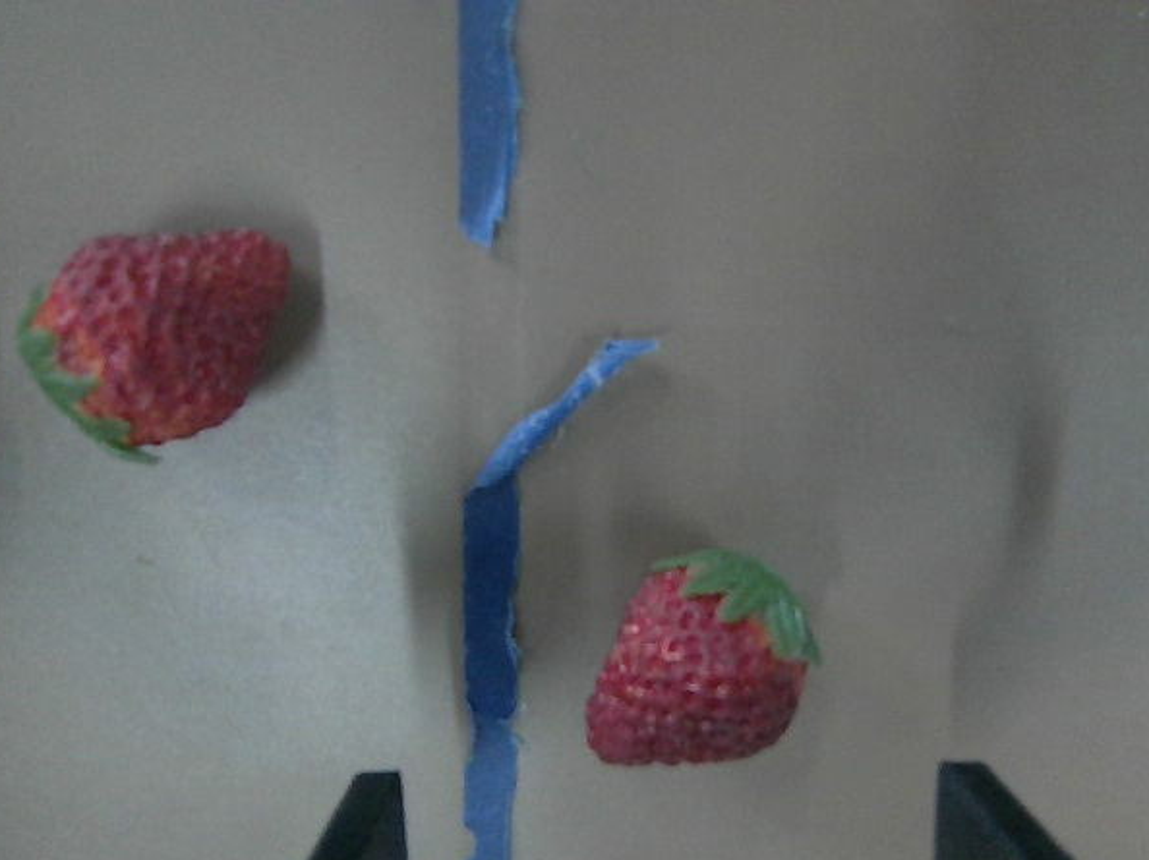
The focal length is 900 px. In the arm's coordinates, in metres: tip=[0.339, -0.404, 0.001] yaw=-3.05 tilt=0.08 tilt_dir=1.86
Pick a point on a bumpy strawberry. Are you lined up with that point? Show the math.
Bumpy strawberry: pixel (699, 685)
Where the gripper would land: (661, 768)
Gap right in the image ≈ 0.004 m
Gap up in the image ≈ 0.030 m
Image right, in the arm's axes = (cos(yaw), sin(yaw)) = (cos(-3.05), sin(-3.05)) = (-0.996, -0.091)
Image up, in the arm's axes = (-sin(yaw), cos(yaw)) = (0.091, -0.996)
Move = gap right * image right + gap up * image up = 0.004 * (-0.996, -0.091) + 0.030 * (0.091, -0.996) = (-0.001, -0.030) m
Goal = tip + move = (0.339, -0.404) + (-0.001, -0.030) = (0.338, -0.434) m
Length of the move = sqrt((-0.001)^2 + (-0.030)^2) = 0.030 m
Lined up (within 0.02 m)? 0.030 >= 0.02, so no
